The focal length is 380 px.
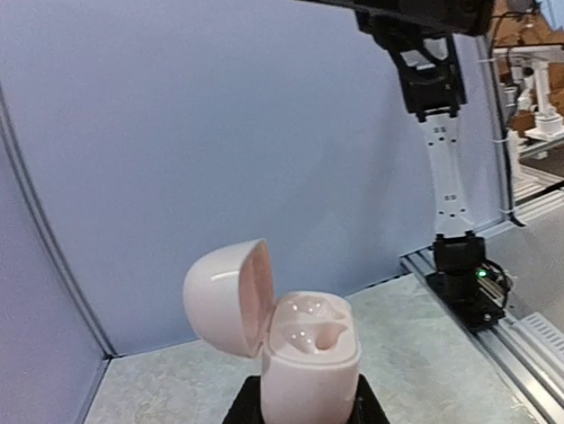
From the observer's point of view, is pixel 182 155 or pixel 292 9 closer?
pixel 292 9

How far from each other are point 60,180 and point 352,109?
2.068ft

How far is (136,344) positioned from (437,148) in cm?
79.0

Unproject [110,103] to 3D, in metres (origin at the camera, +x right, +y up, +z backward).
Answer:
(-0.341, 0.211, -0.688)

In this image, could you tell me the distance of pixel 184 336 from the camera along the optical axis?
33.62 inches

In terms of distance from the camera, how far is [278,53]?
2.244 ft

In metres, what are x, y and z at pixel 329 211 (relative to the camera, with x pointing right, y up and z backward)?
(0.097, 0.001, -0.785)

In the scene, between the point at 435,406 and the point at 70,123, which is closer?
the point at 435,406

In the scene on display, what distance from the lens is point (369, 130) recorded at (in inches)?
29.20

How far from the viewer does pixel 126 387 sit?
0.678 metres

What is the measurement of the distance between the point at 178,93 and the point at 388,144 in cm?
43.3

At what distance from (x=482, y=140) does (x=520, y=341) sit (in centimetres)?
46.1

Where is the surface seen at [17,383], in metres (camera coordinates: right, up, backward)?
(-0.462, -0.302, -0.515)

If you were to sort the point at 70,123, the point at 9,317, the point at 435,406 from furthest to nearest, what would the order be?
the point at 70,123
the point at 9,317
the point at 435,406

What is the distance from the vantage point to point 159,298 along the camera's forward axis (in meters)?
0.820

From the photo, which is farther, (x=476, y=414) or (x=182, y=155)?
(x=182, y=155)

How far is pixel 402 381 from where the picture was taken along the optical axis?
1.665 feet

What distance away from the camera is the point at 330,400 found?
66mm

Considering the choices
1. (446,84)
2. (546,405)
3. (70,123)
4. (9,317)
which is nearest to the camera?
(546,405)

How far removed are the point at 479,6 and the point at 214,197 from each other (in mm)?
672

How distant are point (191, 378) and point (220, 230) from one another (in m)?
0.301

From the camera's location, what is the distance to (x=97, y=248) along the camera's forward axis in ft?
2.550

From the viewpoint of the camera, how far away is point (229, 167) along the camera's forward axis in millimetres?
744
